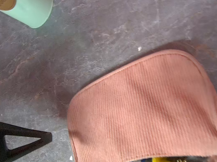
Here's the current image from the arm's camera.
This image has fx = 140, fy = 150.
Measured from the camera, the spot at (197, 122) is 15.4 cm away.
Out of the spot at (83, 74) and the bag @ (146, 110), closest to the camera is the bag @ (146, 110).
The distance between the lens and the spot at (113, 62) is 27.3 cm.
From the look of it, the spot at (113, 81) is 23.7 cm from the camera.
The estimated distance from the bag @ (146, 110) to the spot at (47, 116) is 24.5 cm.
In camera coordinates, the spot at (205, 56) has a depth of 19.1 cm.
The camera is separated from the spot at (47, 116) by 34.1 cm.
